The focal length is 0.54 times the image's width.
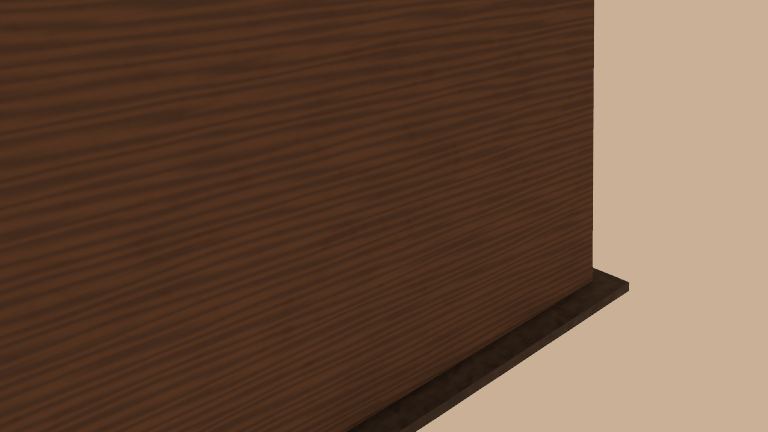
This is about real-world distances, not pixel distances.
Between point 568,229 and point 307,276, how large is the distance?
3.953 feet

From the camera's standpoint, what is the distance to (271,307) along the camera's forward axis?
127.0cm

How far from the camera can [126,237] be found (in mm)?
1031

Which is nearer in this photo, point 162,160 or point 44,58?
point 44,58

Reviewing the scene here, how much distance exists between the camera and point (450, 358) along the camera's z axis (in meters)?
1.719

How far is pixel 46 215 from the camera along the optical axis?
37.09 inches

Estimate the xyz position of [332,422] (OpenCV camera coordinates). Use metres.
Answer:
(-0.183, 0.734, 1.504)

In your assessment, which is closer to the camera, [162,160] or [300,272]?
[162,160]

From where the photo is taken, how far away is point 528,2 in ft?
4.715

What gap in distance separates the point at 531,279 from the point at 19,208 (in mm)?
1728

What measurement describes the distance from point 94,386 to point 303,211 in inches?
27.37

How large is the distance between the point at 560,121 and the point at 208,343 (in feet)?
4.847

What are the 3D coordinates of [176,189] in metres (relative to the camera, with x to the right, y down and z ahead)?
(-0.518, -0.066, 1.057)

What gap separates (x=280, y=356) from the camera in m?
1.330

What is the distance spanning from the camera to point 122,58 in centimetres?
93.4

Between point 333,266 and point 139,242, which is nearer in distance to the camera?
point 139,242

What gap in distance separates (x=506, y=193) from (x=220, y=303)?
108.1 cm

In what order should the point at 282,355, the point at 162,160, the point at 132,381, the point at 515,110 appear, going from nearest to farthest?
the point at 162,160, the point at 132,381, the point at 282,355, the point at 515,110

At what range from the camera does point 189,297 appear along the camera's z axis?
1.143 m

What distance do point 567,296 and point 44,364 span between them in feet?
6.413

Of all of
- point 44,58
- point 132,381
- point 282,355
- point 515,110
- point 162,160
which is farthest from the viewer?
point 515,110

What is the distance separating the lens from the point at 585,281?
2.047m

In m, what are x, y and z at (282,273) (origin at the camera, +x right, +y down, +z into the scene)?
(-0.302, 0.171, 1.258)
